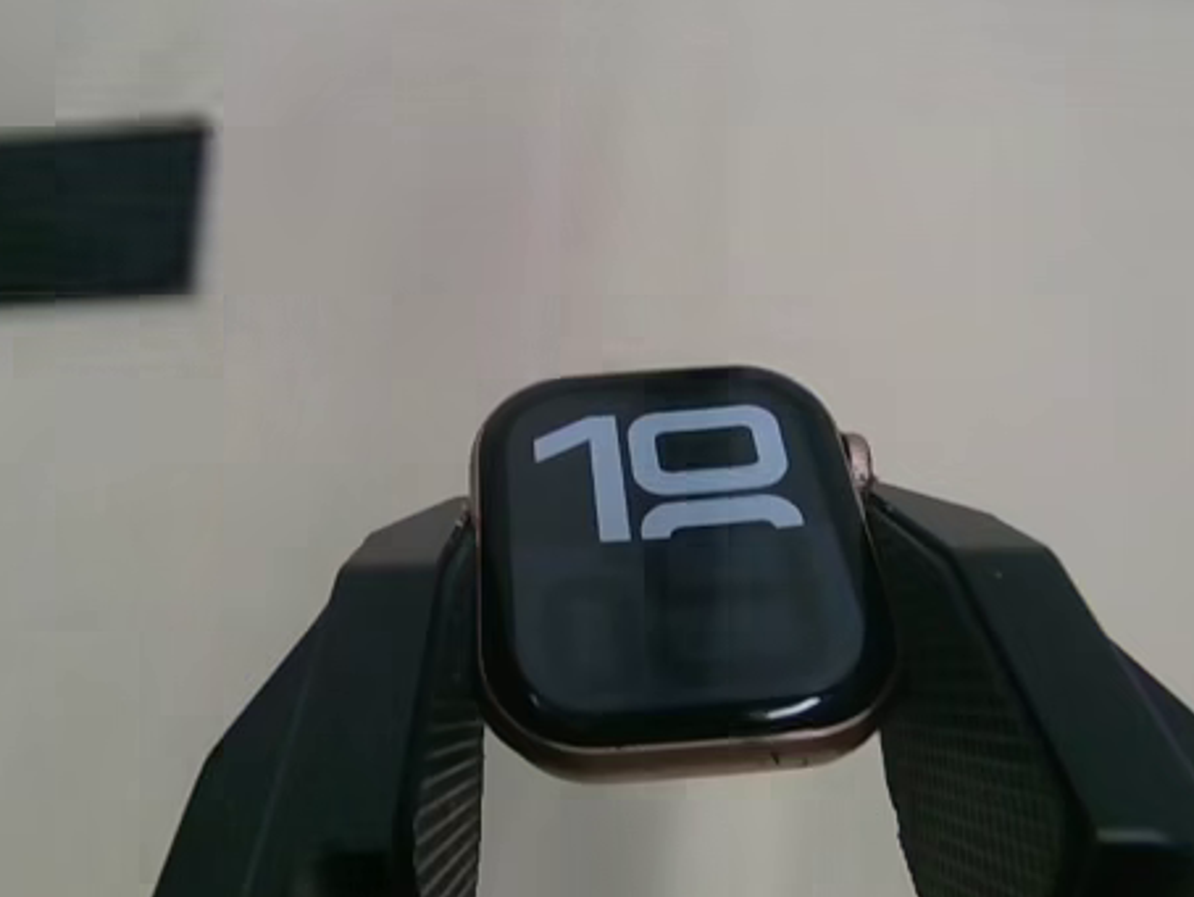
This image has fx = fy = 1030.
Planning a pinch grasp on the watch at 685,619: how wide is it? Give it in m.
About 0.034 meters

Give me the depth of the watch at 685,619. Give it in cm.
About 8.5 centimeters

